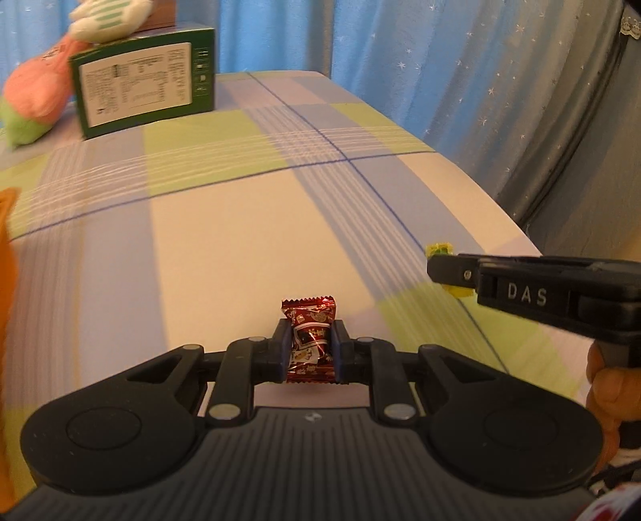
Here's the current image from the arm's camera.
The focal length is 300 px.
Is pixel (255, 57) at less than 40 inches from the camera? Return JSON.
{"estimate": true}
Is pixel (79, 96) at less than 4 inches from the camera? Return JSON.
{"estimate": false}
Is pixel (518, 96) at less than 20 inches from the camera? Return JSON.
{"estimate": false}
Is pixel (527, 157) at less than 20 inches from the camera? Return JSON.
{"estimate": false}
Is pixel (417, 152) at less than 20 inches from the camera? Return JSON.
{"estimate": true}
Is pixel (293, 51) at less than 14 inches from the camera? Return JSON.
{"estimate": false}
